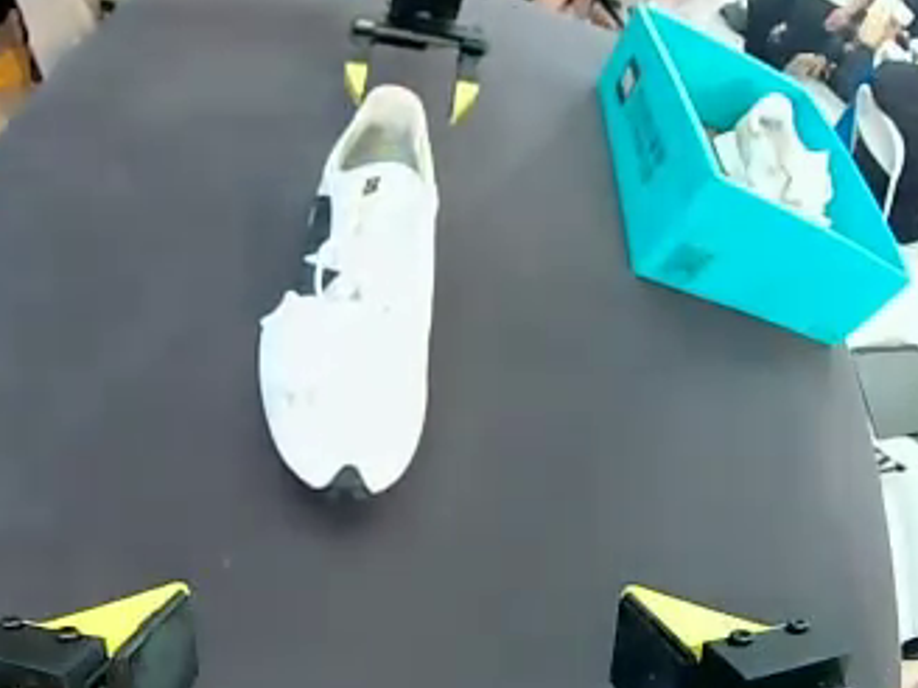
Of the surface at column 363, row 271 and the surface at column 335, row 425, the surface at column 335, row 425 is lower.
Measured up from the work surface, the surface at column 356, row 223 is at 4 inches.
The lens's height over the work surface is 14 inches.
